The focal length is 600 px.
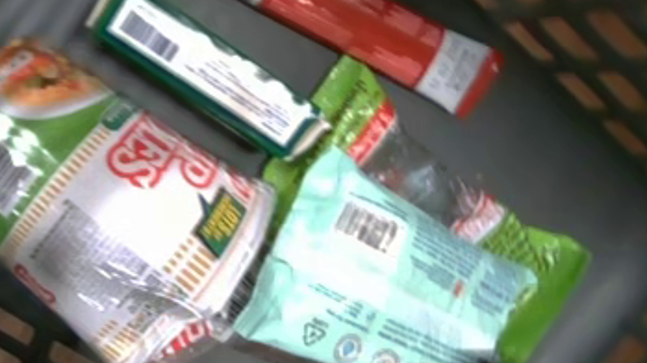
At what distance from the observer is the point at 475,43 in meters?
0.288

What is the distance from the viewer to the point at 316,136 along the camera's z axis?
25.0cm

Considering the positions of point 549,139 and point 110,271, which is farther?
point 549,139

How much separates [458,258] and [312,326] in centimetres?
7.4

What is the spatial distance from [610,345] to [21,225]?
316 millimetres

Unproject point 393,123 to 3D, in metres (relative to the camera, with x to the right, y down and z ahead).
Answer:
(0.029, -0.025, 0.268)

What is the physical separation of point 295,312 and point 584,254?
0.156 m

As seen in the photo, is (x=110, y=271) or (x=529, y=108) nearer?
(x=110, y=271)

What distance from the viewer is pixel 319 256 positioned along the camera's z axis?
0.245 m

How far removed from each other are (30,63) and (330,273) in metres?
0.138

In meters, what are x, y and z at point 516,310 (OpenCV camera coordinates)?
(0.091, 0.062, 0.310)

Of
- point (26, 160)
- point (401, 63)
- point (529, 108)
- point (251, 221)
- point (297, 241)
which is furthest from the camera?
point (529, 108)

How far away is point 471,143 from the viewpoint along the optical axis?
31.0 centimetres

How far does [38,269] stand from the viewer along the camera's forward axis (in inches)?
7.40

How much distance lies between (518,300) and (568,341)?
2.97 inches

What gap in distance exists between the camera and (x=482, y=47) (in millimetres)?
290

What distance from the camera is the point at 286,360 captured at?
0.272 metres

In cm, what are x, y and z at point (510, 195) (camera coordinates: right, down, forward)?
(9.3, 0.7, 32.6)

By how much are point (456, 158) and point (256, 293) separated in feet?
0.409

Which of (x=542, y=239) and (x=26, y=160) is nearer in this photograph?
(x=26, y=160)

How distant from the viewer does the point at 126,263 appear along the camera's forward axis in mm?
183

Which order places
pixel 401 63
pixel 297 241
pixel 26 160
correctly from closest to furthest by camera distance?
pixel 26 160, pixel 297 241, pixel 401 63

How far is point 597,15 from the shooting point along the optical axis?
0.232 meters
